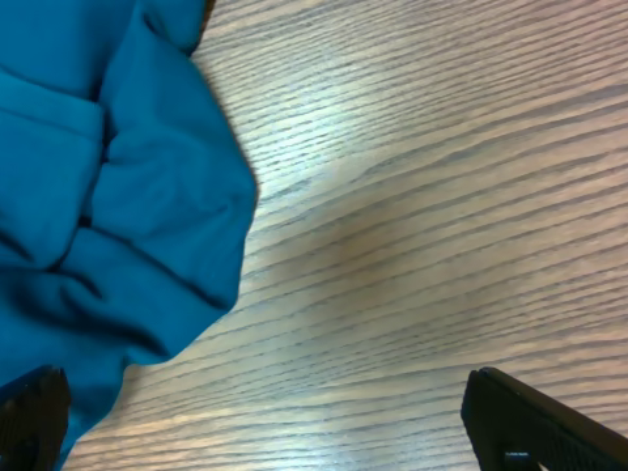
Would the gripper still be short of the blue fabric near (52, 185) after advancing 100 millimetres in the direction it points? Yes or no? Yes
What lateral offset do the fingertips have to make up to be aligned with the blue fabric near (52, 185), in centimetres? Best guess: 12.8 centimetres to the left.
